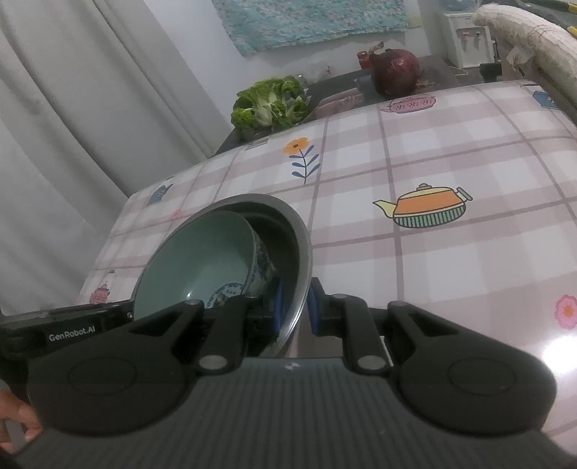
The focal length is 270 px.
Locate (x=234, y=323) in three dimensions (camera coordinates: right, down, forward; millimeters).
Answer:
(-17, 31, 76)

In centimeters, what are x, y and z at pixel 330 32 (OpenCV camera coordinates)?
(25.7, -126.2, 146.5)

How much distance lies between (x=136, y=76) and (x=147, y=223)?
4.639 feet

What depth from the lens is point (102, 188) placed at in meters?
1.108

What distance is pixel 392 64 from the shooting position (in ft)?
1.219

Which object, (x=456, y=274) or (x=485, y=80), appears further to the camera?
(x=485, y=80)

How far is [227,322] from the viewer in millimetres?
76

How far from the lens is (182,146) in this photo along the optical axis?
1.611 metres

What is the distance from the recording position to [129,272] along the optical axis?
13.18 inches

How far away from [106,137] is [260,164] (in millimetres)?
1284

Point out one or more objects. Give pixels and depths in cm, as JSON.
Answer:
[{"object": "steel bowl", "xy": [303, 245], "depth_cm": 14.3}]

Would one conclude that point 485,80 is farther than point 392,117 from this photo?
Yes

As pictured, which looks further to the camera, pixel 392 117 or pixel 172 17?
pixel 172 17

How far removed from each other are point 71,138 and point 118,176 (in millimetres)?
357

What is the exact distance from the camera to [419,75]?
379mm

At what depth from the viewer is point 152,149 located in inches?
55.47

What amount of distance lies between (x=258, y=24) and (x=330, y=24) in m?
0.503

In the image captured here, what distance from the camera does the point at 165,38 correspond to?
1.179 meters
